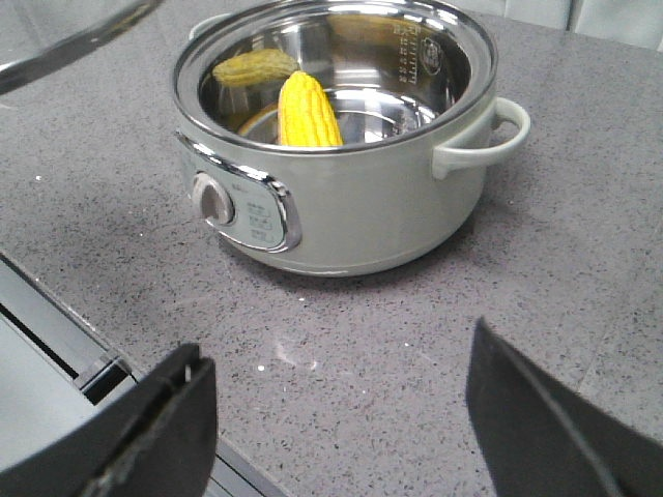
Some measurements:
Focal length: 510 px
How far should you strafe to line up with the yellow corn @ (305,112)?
left by 2.4 centimeters

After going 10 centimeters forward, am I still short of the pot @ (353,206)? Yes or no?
yes

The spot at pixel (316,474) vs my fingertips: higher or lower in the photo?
lower

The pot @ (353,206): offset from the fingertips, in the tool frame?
right by 1.2 centimeters, then down by 2.6 centimeters, then forward by 21.5 centimeters

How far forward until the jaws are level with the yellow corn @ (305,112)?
around 31.8 centimeters

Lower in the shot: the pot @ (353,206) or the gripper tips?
the gripper tips

